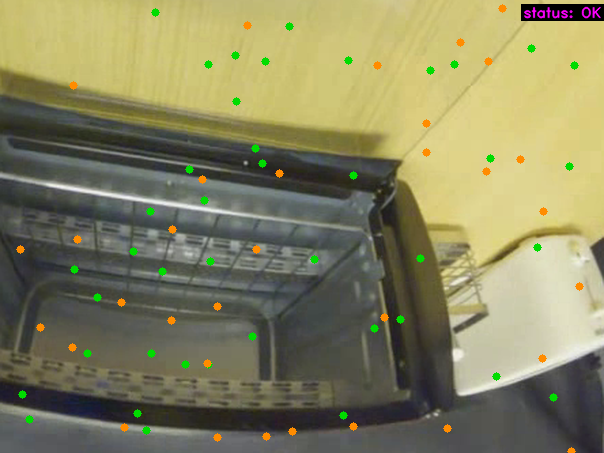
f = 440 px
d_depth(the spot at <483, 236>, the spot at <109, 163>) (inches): 8.8
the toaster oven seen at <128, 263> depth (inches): 13.5
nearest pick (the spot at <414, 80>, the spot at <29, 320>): spot at <414, 80>
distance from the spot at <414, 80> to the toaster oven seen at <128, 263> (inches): 10.6
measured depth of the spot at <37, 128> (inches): 8.3
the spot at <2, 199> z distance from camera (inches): 9.6
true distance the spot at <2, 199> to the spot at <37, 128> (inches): 2.9
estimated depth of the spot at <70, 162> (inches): 9.1
